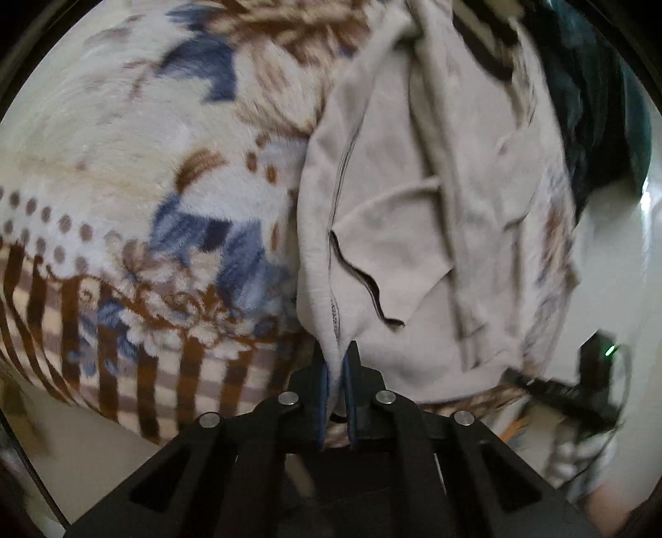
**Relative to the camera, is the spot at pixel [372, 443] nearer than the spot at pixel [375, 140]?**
Yes

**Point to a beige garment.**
[413, 199]

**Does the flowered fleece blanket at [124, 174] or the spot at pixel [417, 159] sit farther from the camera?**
The spot at pixel [417, 159]

